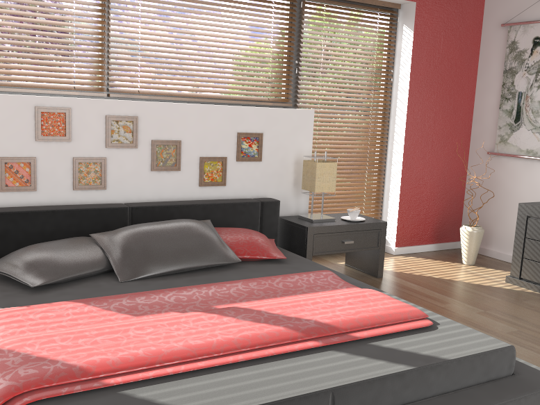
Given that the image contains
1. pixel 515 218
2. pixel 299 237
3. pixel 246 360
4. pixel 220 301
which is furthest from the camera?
pixel 515 218

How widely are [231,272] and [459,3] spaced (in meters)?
3.35

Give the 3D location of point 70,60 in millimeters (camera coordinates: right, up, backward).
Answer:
(-1248, 887, -3885)

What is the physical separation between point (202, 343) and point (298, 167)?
2.52 meters

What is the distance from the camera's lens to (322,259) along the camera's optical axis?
5022 mm

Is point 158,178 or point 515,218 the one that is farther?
point 515,218

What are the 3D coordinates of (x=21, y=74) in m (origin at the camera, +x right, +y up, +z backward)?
(-1.50, 0.77, -3.75)

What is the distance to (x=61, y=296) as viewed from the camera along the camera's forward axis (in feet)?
9.18

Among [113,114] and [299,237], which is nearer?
[113,114]

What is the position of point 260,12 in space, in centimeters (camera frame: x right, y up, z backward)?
(-7, 138, -450)

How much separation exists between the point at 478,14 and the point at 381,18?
95cm

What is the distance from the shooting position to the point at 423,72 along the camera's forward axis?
5163 millimetres

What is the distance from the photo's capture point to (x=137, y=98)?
4131 mm

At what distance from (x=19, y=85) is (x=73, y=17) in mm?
544

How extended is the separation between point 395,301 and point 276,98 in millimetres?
2323

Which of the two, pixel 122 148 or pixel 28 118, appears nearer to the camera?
pixel 28 118

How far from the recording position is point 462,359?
7.62 ft

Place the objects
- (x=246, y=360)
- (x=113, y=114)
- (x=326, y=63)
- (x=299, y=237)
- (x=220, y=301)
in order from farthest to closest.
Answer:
(x=326, y=63), (x=299, y=237), (x=113, y=114), (x=220, y=301), (x=246, y=360)

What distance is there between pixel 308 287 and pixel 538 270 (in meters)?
2.18

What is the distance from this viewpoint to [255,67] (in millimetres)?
4628

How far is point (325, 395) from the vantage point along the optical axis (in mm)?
1997

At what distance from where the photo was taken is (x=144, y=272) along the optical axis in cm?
314

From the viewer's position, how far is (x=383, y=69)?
515 centimetres
